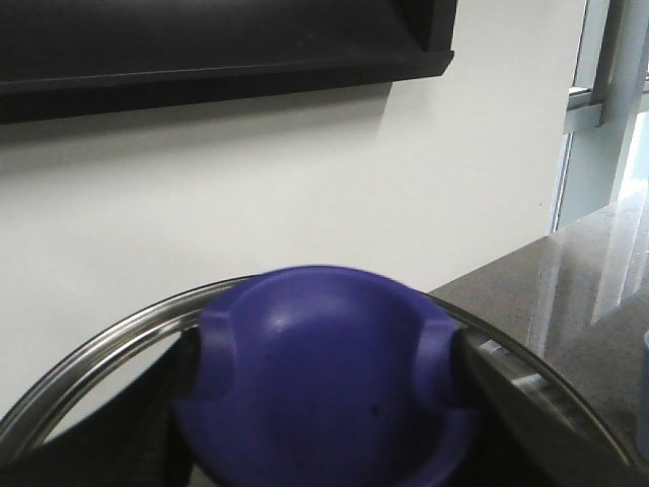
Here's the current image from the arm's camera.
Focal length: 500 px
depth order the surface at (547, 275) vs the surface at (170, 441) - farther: surface at (547, 275)
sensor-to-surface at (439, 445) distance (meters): 0.098
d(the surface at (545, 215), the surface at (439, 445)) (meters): 0.794
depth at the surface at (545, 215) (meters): 0.816
